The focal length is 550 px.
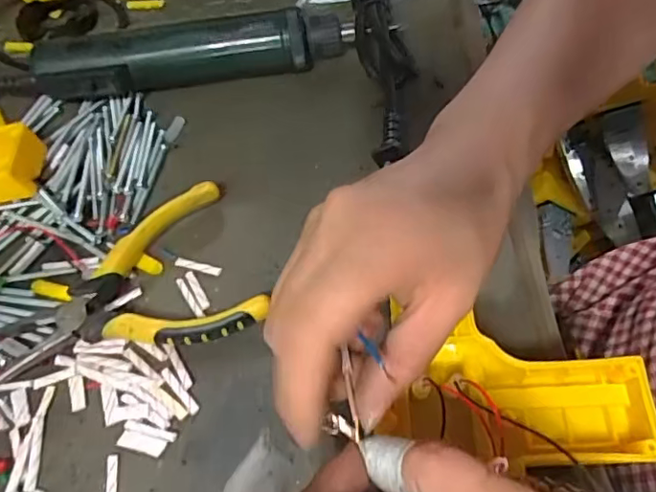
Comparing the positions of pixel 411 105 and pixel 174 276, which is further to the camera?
pixel 411 105

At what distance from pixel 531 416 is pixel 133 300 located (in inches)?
8.50

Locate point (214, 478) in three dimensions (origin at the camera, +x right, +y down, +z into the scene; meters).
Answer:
(-0.051, 0.106, 0.258)

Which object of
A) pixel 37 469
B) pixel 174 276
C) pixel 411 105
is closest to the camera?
pixel 37 469

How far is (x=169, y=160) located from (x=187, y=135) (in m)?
0.025

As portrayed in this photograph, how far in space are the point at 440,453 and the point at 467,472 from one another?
0.010m

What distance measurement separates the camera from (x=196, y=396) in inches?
10.95

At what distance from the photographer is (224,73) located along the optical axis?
1.283 feet

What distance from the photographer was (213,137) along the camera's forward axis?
0.376 meters

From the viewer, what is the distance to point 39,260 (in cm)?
33.4

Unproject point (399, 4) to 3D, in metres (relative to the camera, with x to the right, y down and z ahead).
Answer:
(0.056, -0.187, 0.417)

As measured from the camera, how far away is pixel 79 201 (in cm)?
35.1

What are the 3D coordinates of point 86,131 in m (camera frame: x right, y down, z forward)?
(-0.161, -0.078, 0.379)

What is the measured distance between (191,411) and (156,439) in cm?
2.0

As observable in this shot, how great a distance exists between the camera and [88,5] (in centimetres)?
46.2

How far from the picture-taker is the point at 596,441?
0.792 feet

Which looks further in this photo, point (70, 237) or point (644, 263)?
point (644, 263)

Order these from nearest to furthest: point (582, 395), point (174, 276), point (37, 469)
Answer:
point (582, 395)
point (37, 469)
point (174, 276)

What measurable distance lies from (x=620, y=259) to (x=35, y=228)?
39.9cm

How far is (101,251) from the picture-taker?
0.334 meters

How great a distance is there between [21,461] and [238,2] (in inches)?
14.42

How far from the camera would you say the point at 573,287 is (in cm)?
40.6
